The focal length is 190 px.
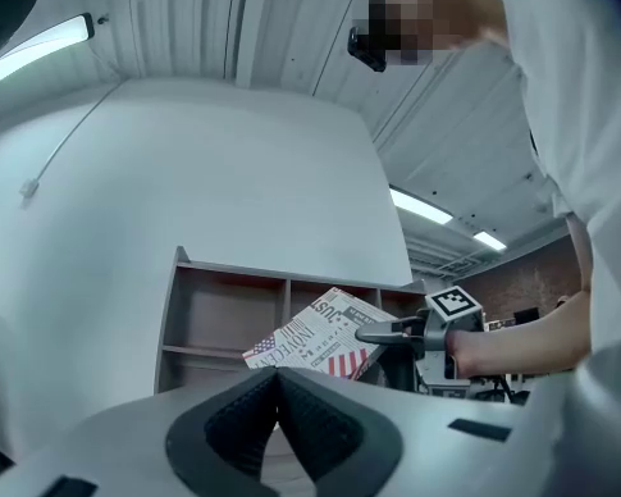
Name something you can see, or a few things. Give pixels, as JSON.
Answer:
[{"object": "book", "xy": [320, 337]}]

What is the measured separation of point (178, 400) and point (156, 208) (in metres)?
0.608

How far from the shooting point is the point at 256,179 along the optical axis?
2.058ft

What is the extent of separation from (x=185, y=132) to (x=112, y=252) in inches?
21.01

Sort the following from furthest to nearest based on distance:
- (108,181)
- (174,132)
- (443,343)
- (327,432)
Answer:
(174,132)
(108,181)
(443,343)
(327,432)

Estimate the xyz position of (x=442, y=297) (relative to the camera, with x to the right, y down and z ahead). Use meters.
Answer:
(0.213, 0.074, 0.282)

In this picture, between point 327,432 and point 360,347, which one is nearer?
point 327,432

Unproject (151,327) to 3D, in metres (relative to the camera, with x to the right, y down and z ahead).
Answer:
(-0.393, 0.194, 0.359)

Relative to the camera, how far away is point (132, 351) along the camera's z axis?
1.039ft

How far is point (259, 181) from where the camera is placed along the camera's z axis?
0.630 meters

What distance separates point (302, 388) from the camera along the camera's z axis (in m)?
0.076

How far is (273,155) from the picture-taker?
2.304 feet

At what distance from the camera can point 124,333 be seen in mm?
324

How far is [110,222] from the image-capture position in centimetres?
39.3

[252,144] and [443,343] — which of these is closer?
[443,343]

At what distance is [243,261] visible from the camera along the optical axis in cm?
50.7

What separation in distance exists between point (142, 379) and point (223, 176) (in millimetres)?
651

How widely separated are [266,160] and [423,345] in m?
0.710
